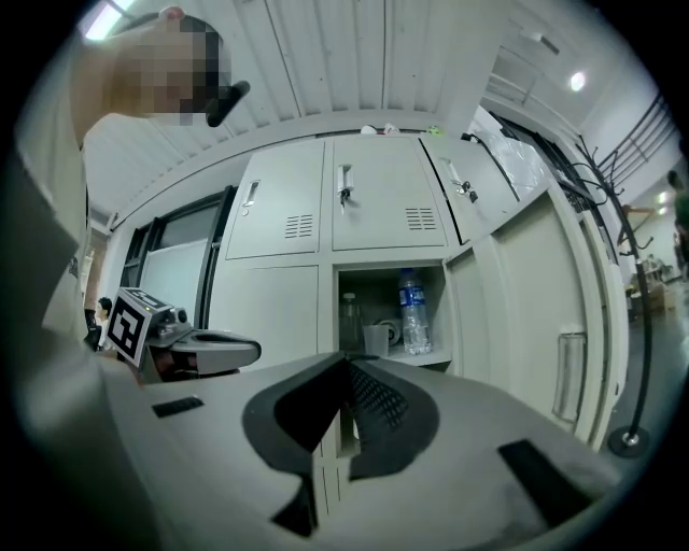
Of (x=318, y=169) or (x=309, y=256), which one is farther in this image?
(x=318, y=169)

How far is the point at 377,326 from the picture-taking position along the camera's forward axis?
384mm

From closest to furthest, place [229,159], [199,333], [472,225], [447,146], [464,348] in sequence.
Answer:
[199,333]
[464,348]
[472,225]
[447,146]
[229,159]

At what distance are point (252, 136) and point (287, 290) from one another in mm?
1718

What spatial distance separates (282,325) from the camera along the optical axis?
314 mm

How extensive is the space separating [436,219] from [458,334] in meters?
0.262

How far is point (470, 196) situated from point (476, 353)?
339 millimetres

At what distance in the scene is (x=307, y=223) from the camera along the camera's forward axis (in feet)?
1.231

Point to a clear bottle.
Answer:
[350,322]

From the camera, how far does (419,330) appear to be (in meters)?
0.365

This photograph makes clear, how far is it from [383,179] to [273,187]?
31.4 centimetres

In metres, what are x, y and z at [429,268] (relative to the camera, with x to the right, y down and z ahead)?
(0.237, -0.012, 0.430)

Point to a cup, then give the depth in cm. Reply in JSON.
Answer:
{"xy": [377, 338], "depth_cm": 37.6}

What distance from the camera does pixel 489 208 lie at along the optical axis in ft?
1.084

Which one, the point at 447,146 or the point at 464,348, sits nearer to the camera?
the point at 464,348

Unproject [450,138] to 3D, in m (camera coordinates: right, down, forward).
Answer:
(0.381, -0.488, 0.423)

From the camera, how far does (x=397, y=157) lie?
0.413 metres

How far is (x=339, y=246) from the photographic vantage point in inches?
13.80

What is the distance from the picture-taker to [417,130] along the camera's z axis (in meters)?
1.069
